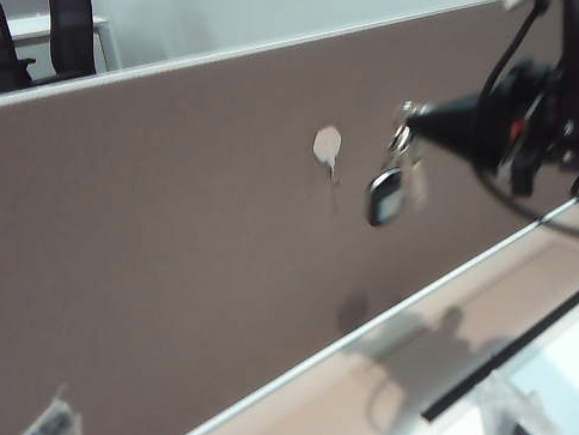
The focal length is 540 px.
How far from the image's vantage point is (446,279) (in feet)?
2.27

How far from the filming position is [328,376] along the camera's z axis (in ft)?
1.90

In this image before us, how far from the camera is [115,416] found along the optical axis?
1.481ft

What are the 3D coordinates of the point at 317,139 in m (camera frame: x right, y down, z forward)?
(0.025, -0.069, 0.476)

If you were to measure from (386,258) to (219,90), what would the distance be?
0.28 metres

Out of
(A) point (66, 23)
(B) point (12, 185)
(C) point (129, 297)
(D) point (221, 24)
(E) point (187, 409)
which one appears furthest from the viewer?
(A) point (66, 23)

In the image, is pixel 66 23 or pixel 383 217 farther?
pixel 66 23

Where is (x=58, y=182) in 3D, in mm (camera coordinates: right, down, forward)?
(-147, -22, 362)

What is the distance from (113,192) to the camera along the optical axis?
1.262 ft

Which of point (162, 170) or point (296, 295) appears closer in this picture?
point (162, 170)

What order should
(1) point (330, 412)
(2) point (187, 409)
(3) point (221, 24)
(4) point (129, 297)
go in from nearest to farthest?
(4) point (129, 297) → (2) point (187, 409) → (1) point (330, 412) → (3) point (221, 24)

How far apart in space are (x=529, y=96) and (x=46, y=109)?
0.938ft

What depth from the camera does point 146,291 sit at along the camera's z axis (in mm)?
427

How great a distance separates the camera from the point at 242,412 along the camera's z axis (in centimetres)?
54.9

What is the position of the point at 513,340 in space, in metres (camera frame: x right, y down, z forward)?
(0.251, 0.138, 0.593)

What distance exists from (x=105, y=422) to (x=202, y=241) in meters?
0.16

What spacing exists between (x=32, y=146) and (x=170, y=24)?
2.84 metres

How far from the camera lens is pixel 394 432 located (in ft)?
1.66

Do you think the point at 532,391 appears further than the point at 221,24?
No

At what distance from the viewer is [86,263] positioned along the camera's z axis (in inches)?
15.42

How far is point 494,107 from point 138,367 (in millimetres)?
333

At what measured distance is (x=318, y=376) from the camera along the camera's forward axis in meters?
0.58

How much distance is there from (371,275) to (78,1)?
2931 millimetres
